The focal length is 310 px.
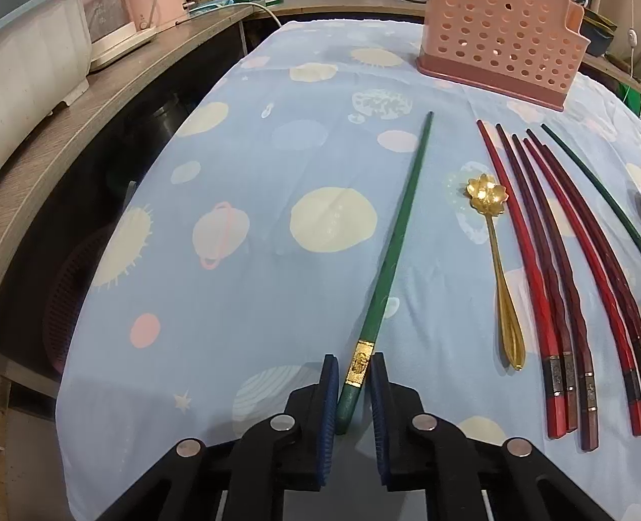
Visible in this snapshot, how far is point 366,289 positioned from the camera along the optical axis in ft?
0.470

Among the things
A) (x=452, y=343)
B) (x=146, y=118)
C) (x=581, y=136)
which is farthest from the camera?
(x=146, y=118)

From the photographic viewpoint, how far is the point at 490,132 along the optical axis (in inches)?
8.36

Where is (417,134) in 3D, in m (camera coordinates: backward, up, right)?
(-0.209, 0.095, 0.070)

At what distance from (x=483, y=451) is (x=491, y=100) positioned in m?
0.307

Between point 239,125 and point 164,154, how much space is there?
68 millimetres

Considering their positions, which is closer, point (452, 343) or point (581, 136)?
point (452, 343)

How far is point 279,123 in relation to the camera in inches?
8.88

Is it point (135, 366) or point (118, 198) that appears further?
point (118, 198)

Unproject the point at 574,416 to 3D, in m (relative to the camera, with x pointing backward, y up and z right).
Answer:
(-0.094, -0.071, 0.116)

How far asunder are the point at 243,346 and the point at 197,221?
3.34 inches

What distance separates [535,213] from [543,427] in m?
0.128

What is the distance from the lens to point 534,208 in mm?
161

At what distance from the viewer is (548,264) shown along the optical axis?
0.459 ft

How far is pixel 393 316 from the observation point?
0.442 feet

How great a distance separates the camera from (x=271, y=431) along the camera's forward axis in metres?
0.071

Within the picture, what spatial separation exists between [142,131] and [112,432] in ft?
1.766

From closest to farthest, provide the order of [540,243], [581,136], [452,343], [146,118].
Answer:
[452,343] < [540,243] < [581,136] < [146,118]

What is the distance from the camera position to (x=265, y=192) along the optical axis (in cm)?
18.3

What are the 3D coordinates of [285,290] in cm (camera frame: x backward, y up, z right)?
(-14.6, -1.4, -1.6)

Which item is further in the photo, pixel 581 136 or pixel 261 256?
pixel 581 136

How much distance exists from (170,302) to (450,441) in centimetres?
14.2

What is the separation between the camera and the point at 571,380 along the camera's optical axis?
103mm
